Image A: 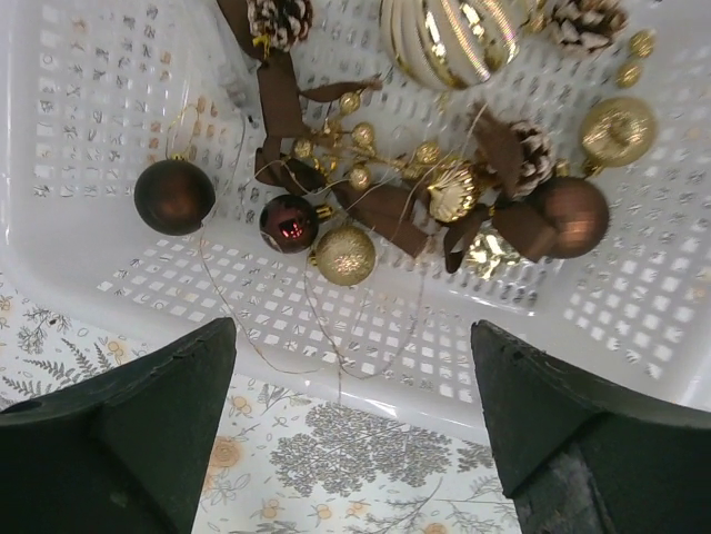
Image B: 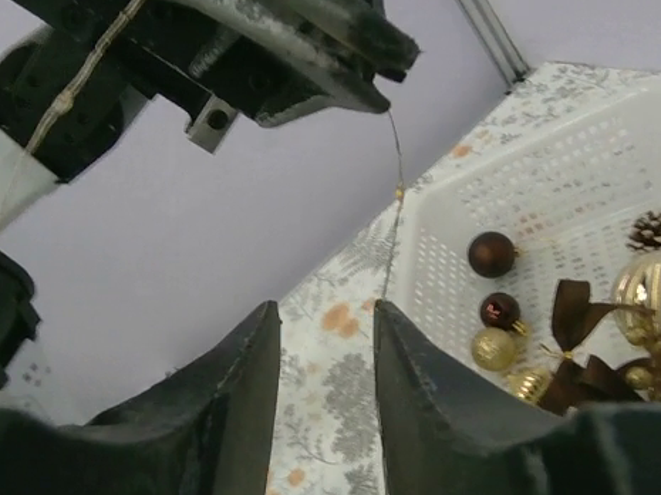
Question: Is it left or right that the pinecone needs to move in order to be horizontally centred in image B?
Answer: Left.

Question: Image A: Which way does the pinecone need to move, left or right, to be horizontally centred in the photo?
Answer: Left.

